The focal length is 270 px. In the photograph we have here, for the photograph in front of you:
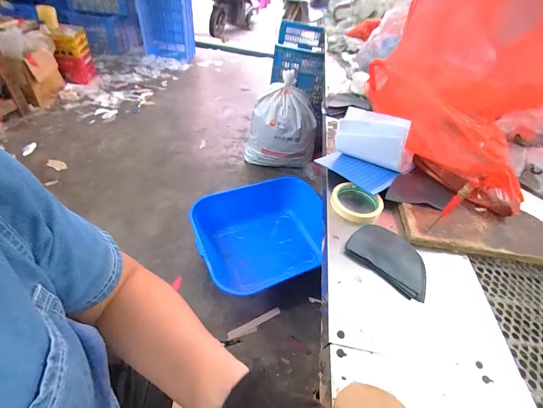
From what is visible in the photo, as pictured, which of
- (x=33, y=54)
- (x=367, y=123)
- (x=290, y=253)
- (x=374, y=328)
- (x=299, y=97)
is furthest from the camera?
(x=33, y=54)

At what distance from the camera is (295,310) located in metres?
1.110

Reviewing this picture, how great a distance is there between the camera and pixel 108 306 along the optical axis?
28.2 centimetres

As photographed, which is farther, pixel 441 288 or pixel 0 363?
pixel 441 288

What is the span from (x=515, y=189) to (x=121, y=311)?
65.1cm

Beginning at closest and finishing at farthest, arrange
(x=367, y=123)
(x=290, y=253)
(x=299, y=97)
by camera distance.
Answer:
(x=367, y=123), (x=290, y=253), (x=299, y=97)

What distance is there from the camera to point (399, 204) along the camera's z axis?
1.677 feet

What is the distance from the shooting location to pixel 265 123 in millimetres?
1519

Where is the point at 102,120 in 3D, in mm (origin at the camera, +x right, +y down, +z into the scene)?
(-1153, -569, 1871)

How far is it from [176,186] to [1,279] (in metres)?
1.434

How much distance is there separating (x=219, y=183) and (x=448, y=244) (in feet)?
4.384

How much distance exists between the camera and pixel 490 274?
45.5cm

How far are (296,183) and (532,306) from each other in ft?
3.476

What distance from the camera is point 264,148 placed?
163.9 centimetres

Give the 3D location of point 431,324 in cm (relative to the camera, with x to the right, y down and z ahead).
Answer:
(21.7, 16.3, 37.3)

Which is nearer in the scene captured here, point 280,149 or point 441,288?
point 441,288

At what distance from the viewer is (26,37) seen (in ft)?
5.964

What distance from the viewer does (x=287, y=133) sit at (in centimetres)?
150.8

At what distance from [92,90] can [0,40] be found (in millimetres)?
582

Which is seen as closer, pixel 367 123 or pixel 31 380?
pixel 31 380

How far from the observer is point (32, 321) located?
0.532 feet

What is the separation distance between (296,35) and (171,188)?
136.8 centimetres

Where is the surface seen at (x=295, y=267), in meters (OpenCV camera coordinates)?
(0.110, 0.286, 1.239)
